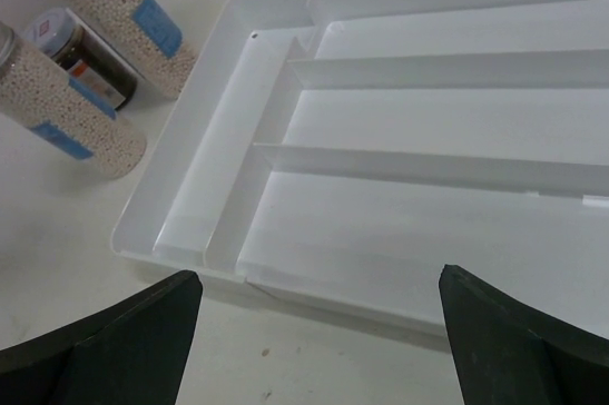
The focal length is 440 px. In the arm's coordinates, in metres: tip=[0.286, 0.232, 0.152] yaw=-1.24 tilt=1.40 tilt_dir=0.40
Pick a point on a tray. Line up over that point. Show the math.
Tray: at (370, 134)
Spot straight below the gripper: (411, 356)
Error right in the picture ≈ -0.014 m
Error up in the picture ≈ 0.165 m
Picture right, in the arm's axes = (cos(yaw), sin(yaw)) = (cos(-1.24), sin(-1.24)) = (0.325, -0.946)
Picture up, in the arm's axes = (-sin(yaw), cos(yaw)) = (0.946, 0.325)
Move = error right × picture right + error up × picture up = -0.014 × (0.325, -0.946) + 0.165 × (0.946, 0.325) = (0.152, 0.067) m
Target = tip + move = (0.286, 0.232) + (0.152, 0.067) = (0.438, 0.299) m
Length of the move = √(0.152² + 0.067²) = 0.166 m
Already lined up (within 0.02 m)? 0.166 ≥ 0.02, so no
